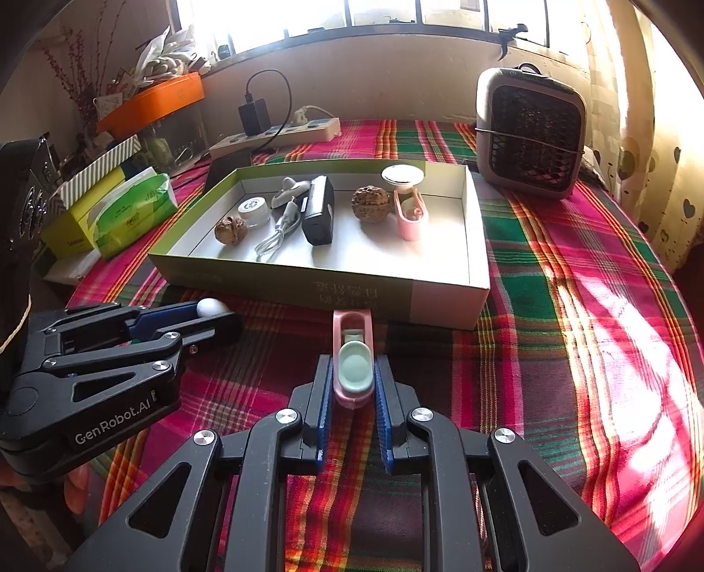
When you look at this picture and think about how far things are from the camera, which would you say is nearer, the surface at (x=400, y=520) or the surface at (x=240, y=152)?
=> The surface at (x=400, y=520)
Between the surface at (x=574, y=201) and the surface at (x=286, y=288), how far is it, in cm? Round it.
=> 33 centimetres
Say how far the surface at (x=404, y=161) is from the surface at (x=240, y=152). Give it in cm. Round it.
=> 32 centimetres
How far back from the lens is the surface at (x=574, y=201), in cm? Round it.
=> 23 centimetres
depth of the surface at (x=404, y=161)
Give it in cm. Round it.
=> 22 centimetres
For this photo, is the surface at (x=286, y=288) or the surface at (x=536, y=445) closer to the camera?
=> The surface at (x=536, y=445)
